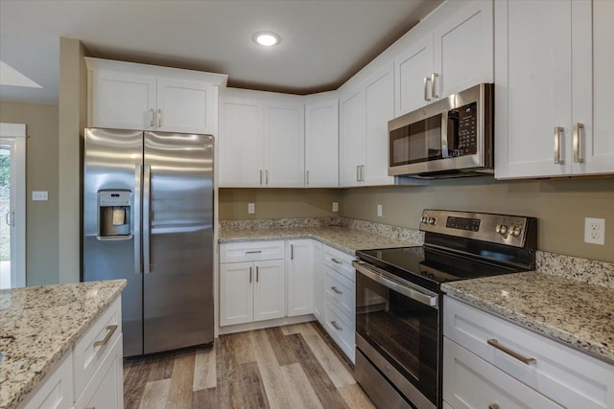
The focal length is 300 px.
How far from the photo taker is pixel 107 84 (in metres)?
2.30

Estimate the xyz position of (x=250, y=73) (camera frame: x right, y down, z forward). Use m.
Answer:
(-0.52, -1.22, 2.76)

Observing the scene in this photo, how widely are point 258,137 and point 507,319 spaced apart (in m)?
2.52

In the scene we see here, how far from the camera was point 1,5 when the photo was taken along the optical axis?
5.80 ft

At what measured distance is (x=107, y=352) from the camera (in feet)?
3.68

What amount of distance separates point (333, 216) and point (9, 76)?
11.9ft

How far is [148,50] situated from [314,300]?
2.55 meters

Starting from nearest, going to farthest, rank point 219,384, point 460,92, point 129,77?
1. point 460,92
2. point 219,384
3. point 129,77

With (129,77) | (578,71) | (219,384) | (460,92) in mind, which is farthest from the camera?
(129,77)

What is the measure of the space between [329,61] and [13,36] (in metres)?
2.31

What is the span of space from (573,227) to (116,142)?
2.79 metres

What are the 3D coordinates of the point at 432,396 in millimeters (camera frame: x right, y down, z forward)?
(553, 848, 1312)

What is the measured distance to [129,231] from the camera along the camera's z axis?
2.22m

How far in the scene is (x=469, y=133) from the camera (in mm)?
1433

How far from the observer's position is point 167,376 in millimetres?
2090

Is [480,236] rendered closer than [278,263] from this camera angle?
Yes

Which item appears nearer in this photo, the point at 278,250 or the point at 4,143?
the point at 278,250

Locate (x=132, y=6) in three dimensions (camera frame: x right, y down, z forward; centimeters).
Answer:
(-105, -119, 179)

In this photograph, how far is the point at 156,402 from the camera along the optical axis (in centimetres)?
182

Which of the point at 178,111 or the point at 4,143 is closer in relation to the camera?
the point at 178,111

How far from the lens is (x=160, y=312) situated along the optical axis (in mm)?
2291

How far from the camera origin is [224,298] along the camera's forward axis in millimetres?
2615

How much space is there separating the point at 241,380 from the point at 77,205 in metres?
1.73
